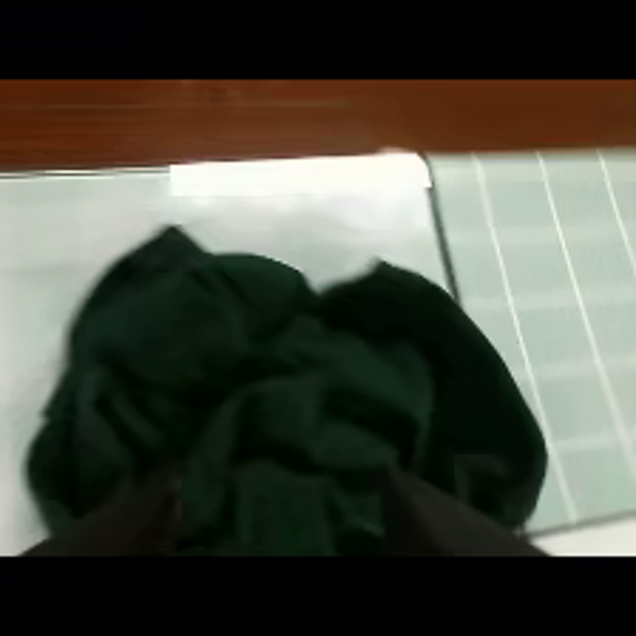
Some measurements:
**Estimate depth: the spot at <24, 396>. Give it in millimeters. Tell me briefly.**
Roughly 343 millimeters from the viewpoint.

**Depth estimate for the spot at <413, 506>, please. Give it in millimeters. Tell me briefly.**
Approximately 164 millimeters.

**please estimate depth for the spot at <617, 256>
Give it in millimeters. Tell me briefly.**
Roughly 433 millimeters from the viewpoint.

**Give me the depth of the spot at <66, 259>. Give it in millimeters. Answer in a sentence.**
It's roughly 368 millimeters from the lens.

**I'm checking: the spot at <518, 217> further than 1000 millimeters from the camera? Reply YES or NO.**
NO

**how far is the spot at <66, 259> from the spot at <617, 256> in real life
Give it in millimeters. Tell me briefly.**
Just about 351 millimeters.

